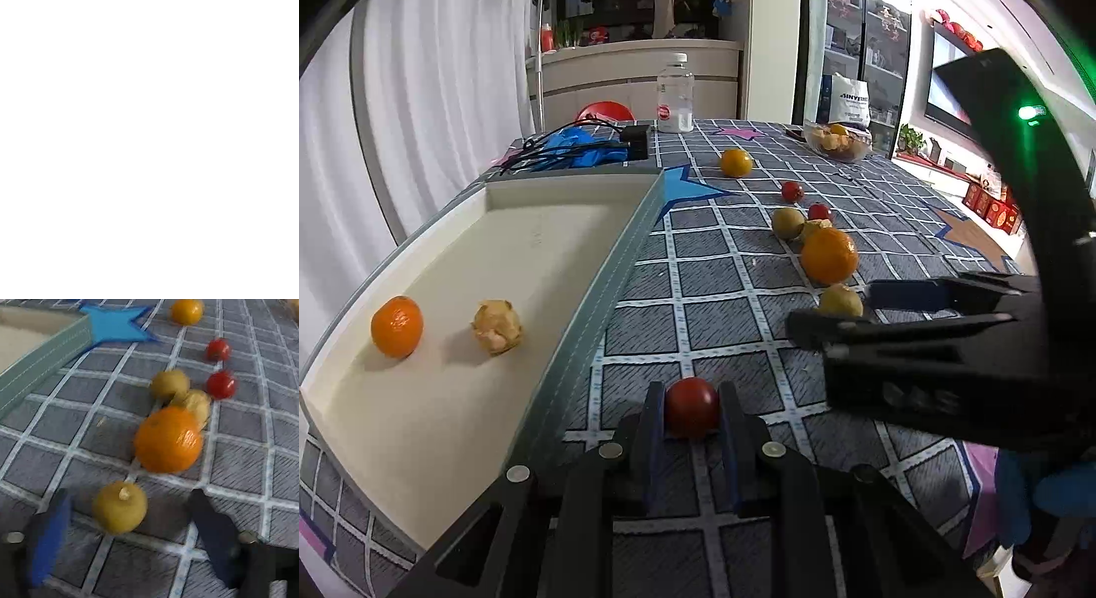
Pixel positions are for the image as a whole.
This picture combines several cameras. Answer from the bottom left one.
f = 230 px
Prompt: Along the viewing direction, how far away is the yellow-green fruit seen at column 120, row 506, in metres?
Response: Somewhere near 0.099 metres.

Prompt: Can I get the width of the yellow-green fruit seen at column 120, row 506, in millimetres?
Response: Something like 27 millimetres.

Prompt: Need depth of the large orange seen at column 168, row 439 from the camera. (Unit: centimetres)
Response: Close to 11.3 centimetres.

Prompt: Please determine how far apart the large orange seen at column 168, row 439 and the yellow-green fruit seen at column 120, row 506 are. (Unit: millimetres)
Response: About 40 millimetres apart.

